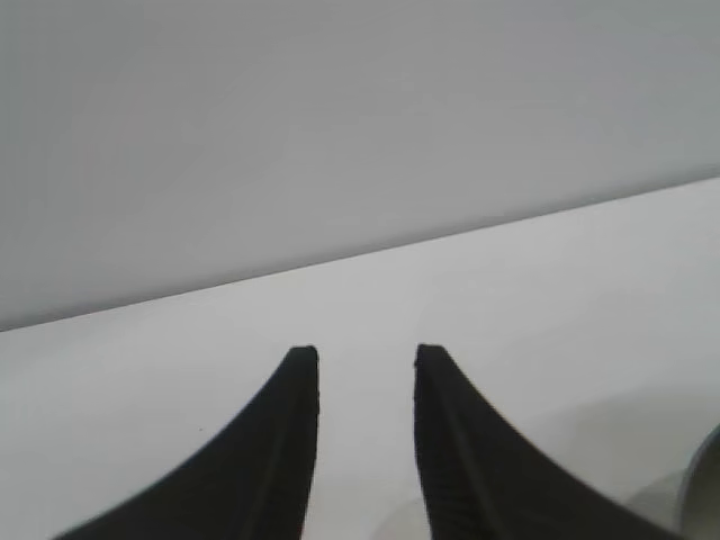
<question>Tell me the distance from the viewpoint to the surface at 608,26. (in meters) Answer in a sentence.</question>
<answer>The depth is 0.406 meters.</answer>
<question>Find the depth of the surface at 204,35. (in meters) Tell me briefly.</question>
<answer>0.319 meters, roughly.</answer>
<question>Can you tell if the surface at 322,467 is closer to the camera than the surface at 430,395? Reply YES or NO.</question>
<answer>NO</answer>
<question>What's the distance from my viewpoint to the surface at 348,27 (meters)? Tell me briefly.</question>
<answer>Close to 0.343 meters.</answer>
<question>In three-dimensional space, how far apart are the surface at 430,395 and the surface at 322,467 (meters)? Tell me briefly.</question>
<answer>Looks like 0.242 meters.</answer>
